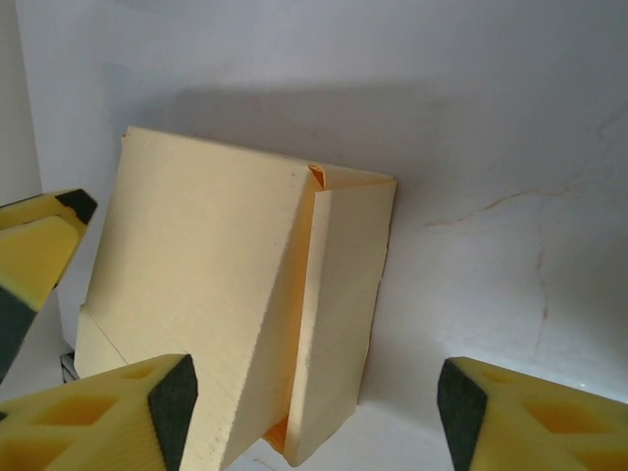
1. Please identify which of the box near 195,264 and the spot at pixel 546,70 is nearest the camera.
spot at pixel 546,70
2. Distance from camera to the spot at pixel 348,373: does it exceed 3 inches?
yes
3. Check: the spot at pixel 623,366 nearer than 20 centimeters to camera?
yes
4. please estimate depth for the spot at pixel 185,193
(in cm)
15.3
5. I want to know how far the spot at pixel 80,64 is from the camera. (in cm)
36.9
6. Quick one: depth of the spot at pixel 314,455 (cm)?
19.3
